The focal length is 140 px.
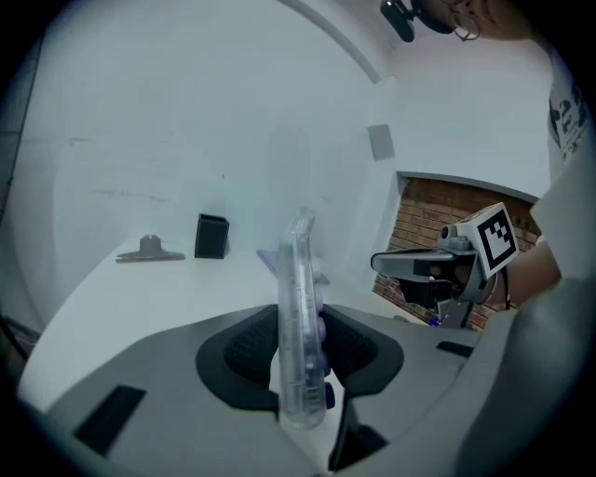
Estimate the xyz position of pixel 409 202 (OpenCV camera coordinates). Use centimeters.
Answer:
(79.7, -25.4, 85.1)

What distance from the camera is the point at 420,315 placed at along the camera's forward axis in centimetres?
70.5

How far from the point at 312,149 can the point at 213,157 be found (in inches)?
16.54

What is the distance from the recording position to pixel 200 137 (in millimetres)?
337

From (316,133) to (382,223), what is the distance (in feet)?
2.188

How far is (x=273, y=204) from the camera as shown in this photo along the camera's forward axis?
1.834 feet

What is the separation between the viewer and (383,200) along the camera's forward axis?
2.694 feet

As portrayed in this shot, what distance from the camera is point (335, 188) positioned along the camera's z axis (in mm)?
735

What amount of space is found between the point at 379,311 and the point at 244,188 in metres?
0.631

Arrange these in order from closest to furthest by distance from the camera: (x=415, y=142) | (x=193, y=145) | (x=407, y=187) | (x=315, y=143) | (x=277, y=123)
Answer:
(x=193, y=145) < (x=277, y=123) < (x=315, y=143) < (x=415, y=142) < (x=407, y=187)

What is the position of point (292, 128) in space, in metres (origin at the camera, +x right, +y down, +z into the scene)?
(-0.026, -0.458, 0.499)

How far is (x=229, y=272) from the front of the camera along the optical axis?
0.372m

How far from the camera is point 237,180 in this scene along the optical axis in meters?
0.452

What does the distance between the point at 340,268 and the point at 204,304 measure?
2.955ft

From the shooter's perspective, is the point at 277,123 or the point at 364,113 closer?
the point at 277,123

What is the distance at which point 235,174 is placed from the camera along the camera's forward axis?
0.441 meters
